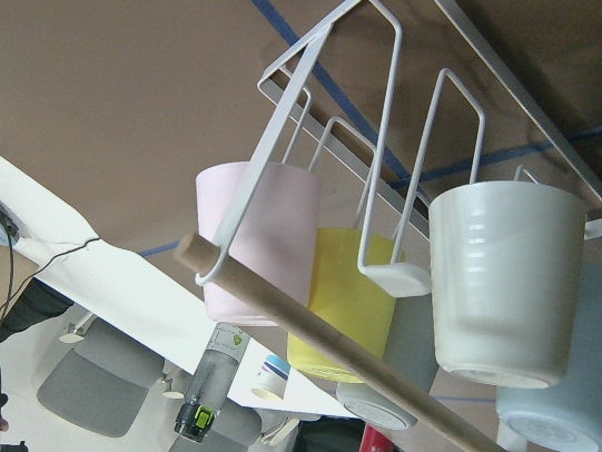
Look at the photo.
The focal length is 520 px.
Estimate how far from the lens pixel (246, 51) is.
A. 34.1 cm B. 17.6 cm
A.
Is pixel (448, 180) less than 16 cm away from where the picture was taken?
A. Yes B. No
B.
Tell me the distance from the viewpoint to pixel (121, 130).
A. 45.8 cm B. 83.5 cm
A.
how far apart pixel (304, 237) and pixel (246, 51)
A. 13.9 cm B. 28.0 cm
A.
